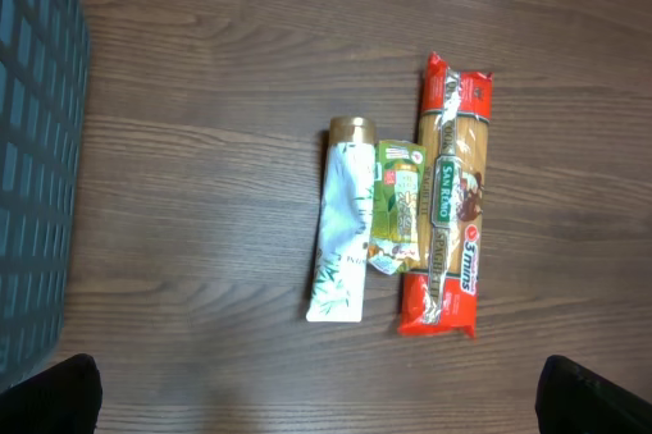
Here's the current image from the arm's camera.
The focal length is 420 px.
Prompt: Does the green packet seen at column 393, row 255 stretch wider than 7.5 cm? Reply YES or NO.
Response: NO

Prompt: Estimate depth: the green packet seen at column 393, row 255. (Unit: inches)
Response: approx. 16.8 in

